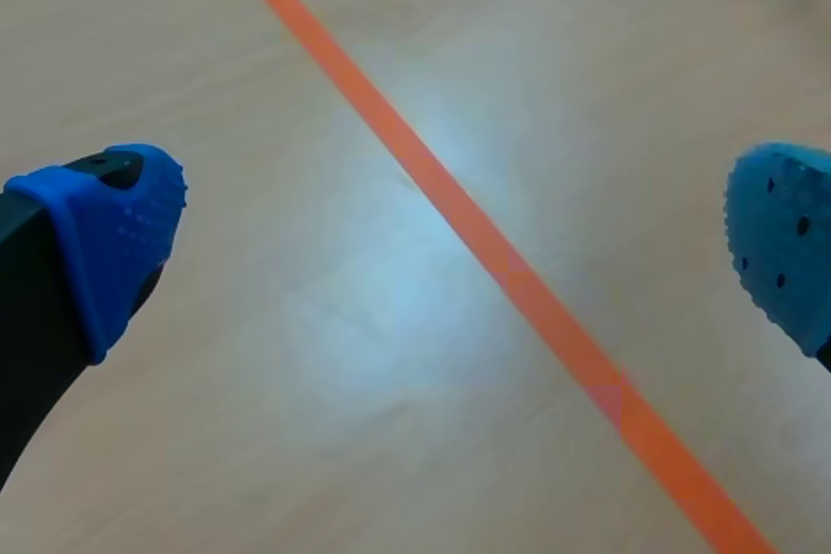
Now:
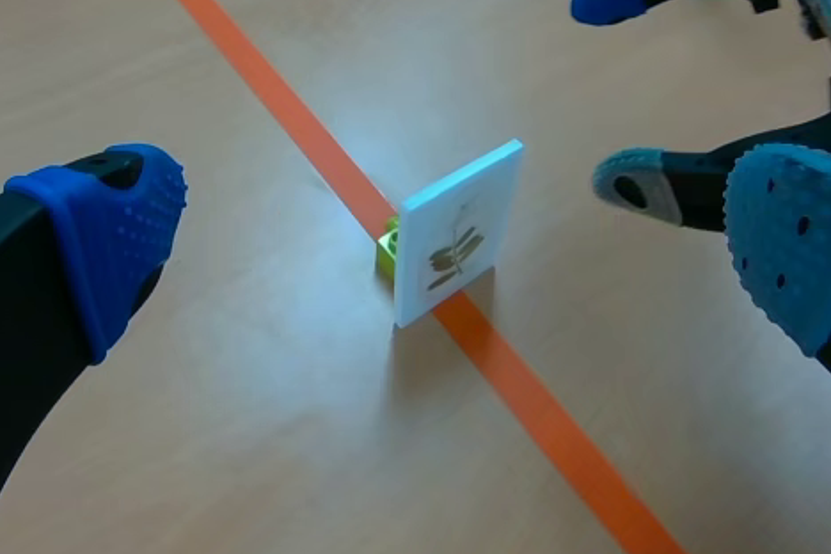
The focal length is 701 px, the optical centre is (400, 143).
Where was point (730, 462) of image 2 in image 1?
[828, 472]
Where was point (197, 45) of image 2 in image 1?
[287, 48]
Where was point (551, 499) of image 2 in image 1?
[643, 500]
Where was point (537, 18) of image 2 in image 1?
[619, 22]
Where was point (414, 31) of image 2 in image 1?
[497, 34]
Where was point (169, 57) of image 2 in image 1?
[260, 60]
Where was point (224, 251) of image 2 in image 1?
[317, 246]
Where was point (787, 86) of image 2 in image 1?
out of view
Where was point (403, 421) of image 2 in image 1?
[494, 416]
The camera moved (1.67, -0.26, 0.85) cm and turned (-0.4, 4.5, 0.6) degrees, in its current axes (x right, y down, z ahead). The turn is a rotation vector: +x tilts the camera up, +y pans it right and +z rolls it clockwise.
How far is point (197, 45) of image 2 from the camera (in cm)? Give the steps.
In image 1: (287, 48)
Lens distortion: small
Corrected for the turn = (287, 48) rotated by (0.4, -4.5, -0.6) degrees = (228, 43)
Shift in x = 228 - 197 = 31 px
Pixels from centre = 228 - 400 = -172 px
Depth = (focal length * move right - pixels from centre * move ahead) / shift = (701 * 1.67 - (-172) * 0.85) / 31 = (1170.67 - (-146.2)) / 31 = 1316.87 / 31 = 42.5 cm
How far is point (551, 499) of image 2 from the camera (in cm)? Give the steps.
In image 1: (643, 500)
Lens distortion: small
Corrected for the turn = (643, 500) rotated by (0.4, -4.5, -0.6) degrees = (586, 483)
Shift in x = 586 - 551 = 35 px
Pixels from centre = 586 - 400 = 186 px
Depth = (focal length * move right - pixels from centre * move ahead) / shift = (701 * 1.67 - 186 * 0.85) / 35 = (1170.67 - 158.1) / 35 = 1012.57 / 35 = 28.9 cm
